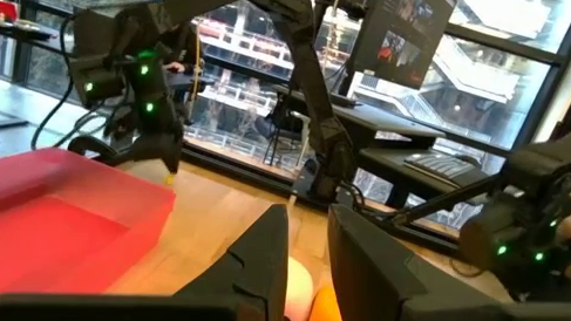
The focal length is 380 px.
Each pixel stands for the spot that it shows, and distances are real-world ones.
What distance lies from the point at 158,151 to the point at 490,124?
8.642 ft

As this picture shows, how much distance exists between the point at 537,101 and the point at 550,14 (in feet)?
1.80

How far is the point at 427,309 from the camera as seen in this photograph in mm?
54

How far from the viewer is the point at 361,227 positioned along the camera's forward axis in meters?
0.09

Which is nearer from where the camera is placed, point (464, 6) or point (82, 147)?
point (82, 147)

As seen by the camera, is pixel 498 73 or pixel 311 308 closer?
pixel 311 308

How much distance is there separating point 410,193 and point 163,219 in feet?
2.48

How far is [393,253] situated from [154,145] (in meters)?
0.54

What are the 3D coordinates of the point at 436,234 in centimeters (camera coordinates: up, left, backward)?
(-15.4, -31.3, -80.2)

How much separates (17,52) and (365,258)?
379.4cm

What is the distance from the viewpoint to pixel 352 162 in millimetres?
748

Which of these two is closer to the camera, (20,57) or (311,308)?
(311,308)

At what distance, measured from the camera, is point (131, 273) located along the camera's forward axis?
0.41 m

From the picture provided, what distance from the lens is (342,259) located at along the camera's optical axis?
89mm

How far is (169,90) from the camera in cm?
58.0

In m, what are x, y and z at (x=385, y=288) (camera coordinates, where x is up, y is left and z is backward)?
(-0.022, -0.017, -0.066)

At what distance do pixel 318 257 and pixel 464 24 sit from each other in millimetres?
2483

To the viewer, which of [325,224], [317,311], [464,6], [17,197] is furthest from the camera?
[464,6]

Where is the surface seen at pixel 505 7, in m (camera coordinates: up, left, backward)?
(0.987, -1.418, -2.477)

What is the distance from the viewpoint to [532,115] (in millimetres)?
2589

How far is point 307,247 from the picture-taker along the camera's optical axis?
597mm

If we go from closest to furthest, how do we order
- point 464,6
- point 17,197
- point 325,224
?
point 17,197, point 325,224, point 464,6

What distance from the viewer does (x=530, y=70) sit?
254.4cm
